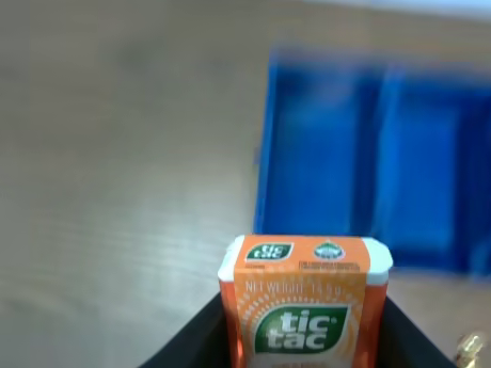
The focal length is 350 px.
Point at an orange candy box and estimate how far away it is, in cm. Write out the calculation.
Position in the image: (305, 303)
Opposite edges: (223, 306), (383, 306)
Apparent span = 383 - 223 = 160 px
Actual span ~ 3.2 cm
Depth = focal length * actual span / apparent span = 350 * 3.2 / 160 = 7.0 cm
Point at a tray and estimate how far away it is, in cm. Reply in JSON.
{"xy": [443, 186], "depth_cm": 35.2}
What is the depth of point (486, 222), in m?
0.324
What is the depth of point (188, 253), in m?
0.333
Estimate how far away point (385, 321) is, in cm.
6.9
